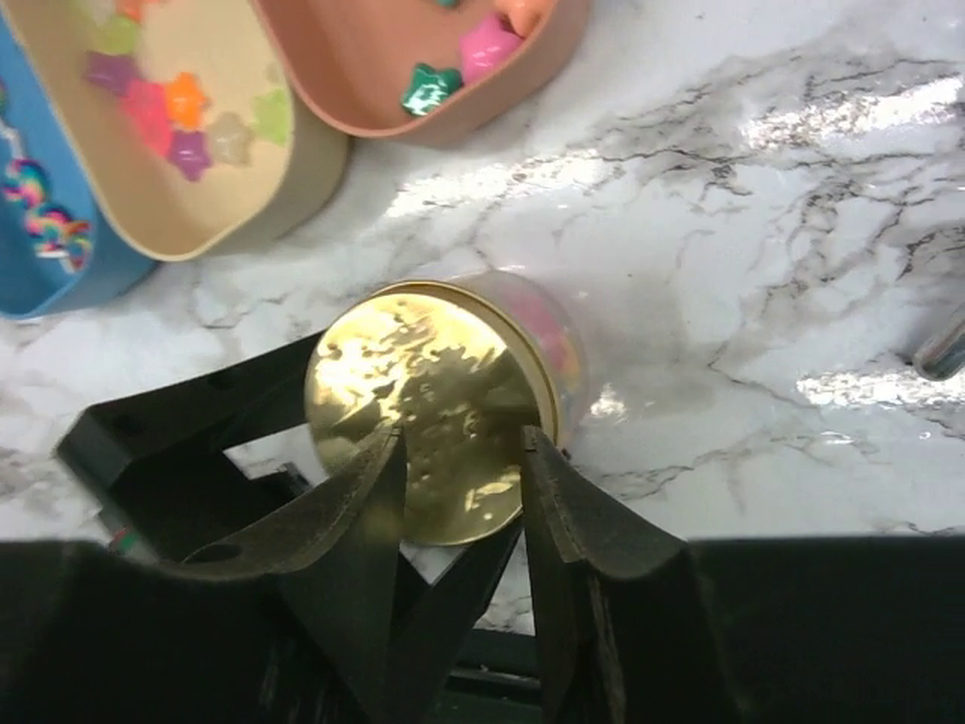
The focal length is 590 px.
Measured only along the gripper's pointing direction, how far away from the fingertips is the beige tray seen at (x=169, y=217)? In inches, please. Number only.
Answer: 5.3
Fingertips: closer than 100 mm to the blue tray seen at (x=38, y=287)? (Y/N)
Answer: N
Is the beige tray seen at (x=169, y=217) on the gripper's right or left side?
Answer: left
